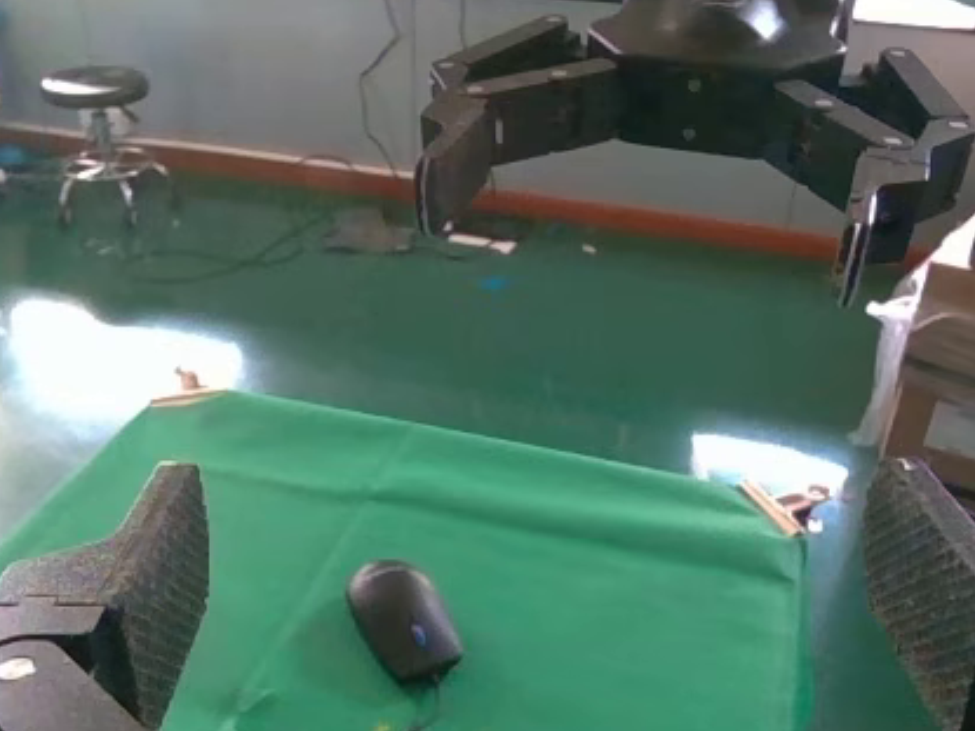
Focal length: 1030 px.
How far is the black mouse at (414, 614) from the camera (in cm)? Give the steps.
Real size ≈ 5.9 cm
Endpoints: (365, 640), (442, 601)
Apparent size = √((442 − 365)² + (640 − 601)²) = 86 px
Depth = focal length × real size ÷ apparent size = 1030 × 5.9 ÷ 86 = 70.7 cm
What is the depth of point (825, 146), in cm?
28.1
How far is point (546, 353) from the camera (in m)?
2.54
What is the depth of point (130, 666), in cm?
12.1
